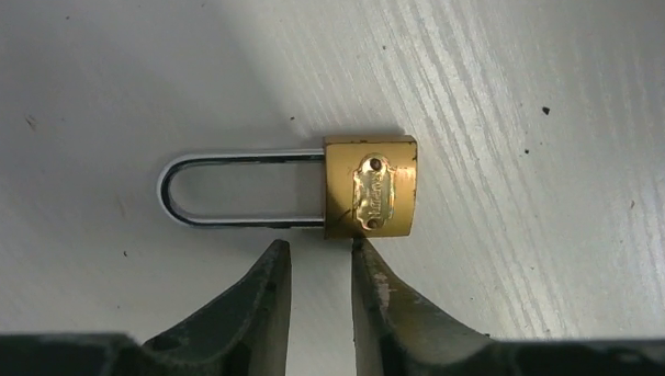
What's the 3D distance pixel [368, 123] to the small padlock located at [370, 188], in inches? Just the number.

0.7

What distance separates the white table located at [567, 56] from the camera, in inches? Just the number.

5.4

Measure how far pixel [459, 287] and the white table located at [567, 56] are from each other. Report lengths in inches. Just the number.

3.2

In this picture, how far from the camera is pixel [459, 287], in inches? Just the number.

6.4

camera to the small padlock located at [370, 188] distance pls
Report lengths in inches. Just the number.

5.4

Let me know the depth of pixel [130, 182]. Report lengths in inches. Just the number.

5.5

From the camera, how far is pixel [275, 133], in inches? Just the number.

5.4

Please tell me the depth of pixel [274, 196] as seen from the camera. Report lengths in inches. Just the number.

5.7

